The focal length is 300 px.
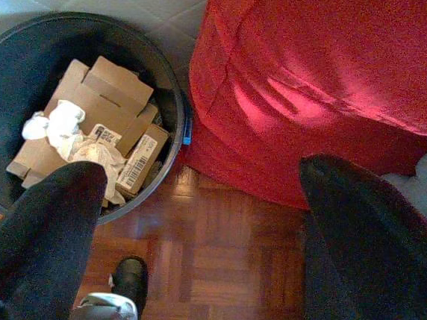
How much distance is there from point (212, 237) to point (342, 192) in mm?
597

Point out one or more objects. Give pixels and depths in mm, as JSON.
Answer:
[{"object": "red cushion", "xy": [324, 71], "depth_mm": 187}, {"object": "bin", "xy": [78, 124], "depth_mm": 513}]

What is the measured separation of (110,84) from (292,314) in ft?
1.968

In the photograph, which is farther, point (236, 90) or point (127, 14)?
point (127, 14)

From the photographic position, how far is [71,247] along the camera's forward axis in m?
0.076

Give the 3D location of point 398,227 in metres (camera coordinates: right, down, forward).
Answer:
(0.039, 0.014, 0.064)

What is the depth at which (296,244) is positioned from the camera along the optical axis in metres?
0.676

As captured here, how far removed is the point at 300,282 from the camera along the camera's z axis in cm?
67.2

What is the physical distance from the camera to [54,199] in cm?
7.1

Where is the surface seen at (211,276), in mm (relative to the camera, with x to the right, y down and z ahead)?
(-4, 249, 653)

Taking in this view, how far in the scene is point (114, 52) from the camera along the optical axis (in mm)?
490

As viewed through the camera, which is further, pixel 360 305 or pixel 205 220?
pixel 205 220

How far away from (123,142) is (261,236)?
0.356 m

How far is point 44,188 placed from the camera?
0.074 meters

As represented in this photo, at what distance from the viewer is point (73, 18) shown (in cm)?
43.1

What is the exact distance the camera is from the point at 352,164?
8.6 centimetres

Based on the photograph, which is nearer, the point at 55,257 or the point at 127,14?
the point at 55,257

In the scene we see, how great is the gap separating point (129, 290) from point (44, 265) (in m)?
0.607
